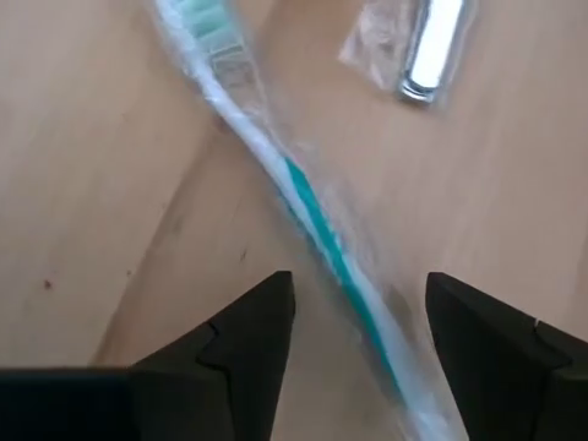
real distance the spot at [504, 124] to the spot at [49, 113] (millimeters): 133
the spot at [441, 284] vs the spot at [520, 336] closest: spot at [520, 336]
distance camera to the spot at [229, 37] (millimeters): 116
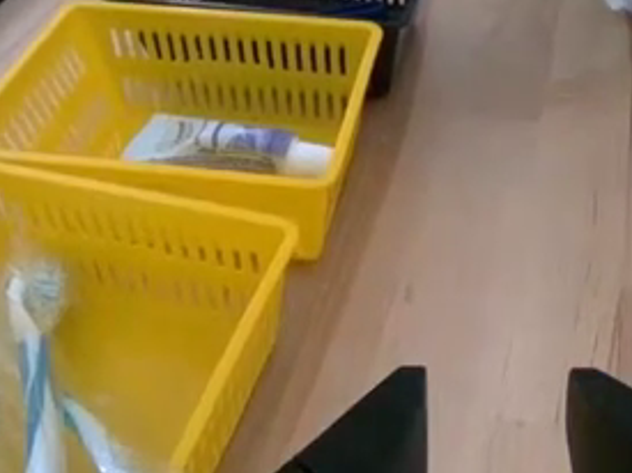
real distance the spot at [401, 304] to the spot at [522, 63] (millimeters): 187
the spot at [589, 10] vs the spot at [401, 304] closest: spot at [401, 304]
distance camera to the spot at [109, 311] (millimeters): 315
